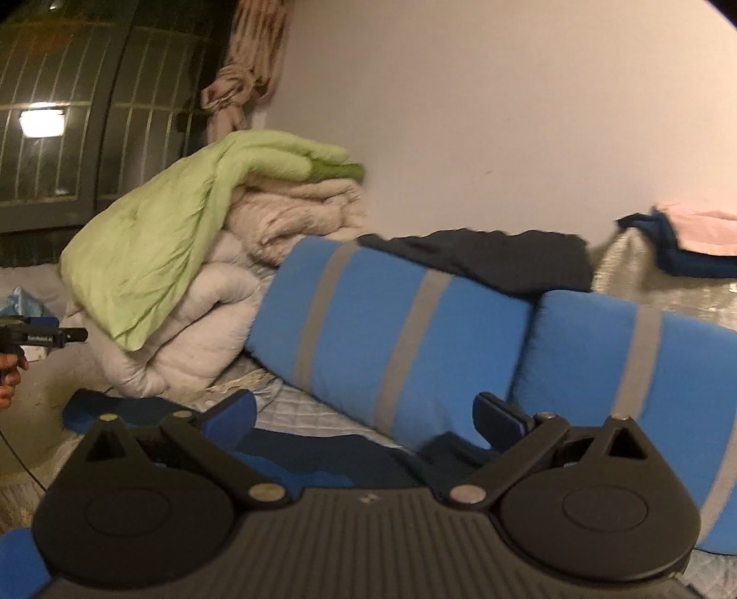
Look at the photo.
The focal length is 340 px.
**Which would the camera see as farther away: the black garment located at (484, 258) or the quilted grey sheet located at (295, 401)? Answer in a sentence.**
It's the quilted grey sheet.

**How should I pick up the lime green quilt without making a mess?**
Gather it from underneath with a wide grip and lift slowly so the bedding stacked with it doesn't topple.

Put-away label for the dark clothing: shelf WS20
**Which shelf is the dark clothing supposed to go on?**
Shelf WS20

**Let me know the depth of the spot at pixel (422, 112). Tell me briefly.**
89.9 cm, roughly.

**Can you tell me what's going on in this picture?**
A black gripper is in front of a seat or bed with large blue cushions, loose dark clothing and a heap of folded bedding beside a window, while a hand holds a black device at the left edge.

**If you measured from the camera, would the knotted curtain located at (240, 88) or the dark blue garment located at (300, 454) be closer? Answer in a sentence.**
That would be the dark blue garment.

